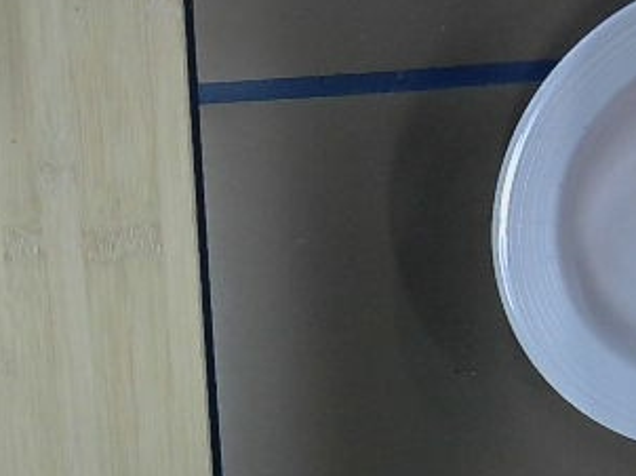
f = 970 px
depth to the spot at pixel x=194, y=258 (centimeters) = 48.1
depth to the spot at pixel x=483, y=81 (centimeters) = 48.5
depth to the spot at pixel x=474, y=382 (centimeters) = 50.8
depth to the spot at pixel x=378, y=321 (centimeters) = 50.0
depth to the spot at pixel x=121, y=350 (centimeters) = 48.5
